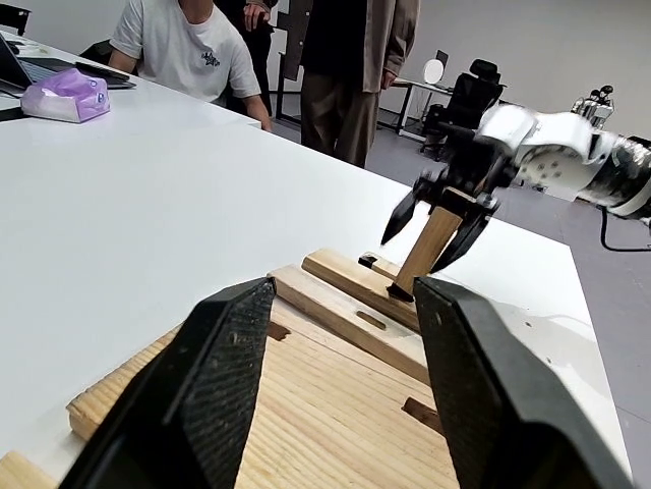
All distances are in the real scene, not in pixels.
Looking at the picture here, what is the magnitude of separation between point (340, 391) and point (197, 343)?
165 mm

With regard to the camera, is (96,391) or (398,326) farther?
(398,326)

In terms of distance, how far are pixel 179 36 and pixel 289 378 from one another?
122.3 cm

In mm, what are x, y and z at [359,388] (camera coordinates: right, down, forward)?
(18, 86, 212)

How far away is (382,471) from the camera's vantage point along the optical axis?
169 millimetres

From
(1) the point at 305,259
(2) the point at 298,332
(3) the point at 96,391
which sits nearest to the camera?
(3) the point at 96,391

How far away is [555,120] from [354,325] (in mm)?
281

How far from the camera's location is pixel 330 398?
200 mm

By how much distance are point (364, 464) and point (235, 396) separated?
0.14 meters

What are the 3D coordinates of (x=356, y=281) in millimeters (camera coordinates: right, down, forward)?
(24, 18, 314)

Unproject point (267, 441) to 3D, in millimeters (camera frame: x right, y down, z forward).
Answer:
(-36, 97, 168)

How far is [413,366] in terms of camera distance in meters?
0.25

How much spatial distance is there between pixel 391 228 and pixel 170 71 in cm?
111.9

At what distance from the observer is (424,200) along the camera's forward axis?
30.1 cm

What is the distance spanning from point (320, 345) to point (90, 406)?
14.0cm

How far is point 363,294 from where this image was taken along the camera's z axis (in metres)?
0.31

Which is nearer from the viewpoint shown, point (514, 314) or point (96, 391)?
point (96, 391)

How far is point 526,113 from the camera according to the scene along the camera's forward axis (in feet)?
0.98

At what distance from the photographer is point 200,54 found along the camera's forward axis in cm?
102.4

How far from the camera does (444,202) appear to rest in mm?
278

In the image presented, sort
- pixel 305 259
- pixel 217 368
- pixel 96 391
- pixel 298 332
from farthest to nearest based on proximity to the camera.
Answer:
1. pixel 305 259
2. pixel 298 332
3. pixel 96 391
4. pixel 217 368

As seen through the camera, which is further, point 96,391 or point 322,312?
point 322,312

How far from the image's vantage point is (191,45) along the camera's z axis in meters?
1.01
